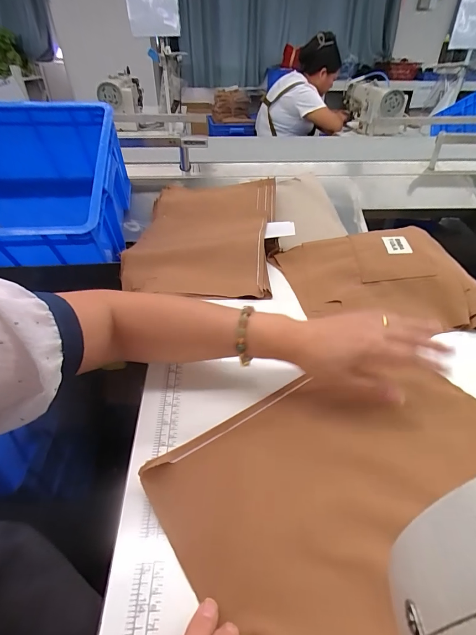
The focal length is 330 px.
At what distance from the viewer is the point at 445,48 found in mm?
1551

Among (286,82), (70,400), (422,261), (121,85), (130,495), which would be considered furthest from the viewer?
(286,82)

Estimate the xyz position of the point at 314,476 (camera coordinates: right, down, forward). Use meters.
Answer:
(0.074, 0.153, 0.321)

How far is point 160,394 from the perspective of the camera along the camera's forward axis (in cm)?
39.7

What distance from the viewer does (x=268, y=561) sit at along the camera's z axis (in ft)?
0.887

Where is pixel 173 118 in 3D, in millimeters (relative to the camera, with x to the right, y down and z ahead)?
(-224, -689, 1155)

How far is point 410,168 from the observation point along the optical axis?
0.977 m

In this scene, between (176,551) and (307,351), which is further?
(307,351)

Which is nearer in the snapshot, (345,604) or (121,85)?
(345,604)

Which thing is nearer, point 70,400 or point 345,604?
point 345,604

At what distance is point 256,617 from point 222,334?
0.236 m

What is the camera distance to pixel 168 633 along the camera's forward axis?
234 mm

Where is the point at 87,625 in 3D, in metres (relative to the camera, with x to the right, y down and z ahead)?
(-0.143, 0.292, 0.315)

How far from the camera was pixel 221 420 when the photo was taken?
1.206 ft

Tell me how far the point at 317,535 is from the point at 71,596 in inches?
9.78

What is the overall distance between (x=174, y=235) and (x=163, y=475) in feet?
1.702

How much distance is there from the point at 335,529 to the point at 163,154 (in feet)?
2.978

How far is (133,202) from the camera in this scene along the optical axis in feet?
2.802

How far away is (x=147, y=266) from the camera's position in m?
0.607

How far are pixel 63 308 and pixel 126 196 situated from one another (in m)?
0.574

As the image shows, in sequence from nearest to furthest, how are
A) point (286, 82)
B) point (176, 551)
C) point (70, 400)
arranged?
point (176, 551) < point (70, 400) < point (286, 82)

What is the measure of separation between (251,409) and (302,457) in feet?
0.246

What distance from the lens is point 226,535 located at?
11.24 inches
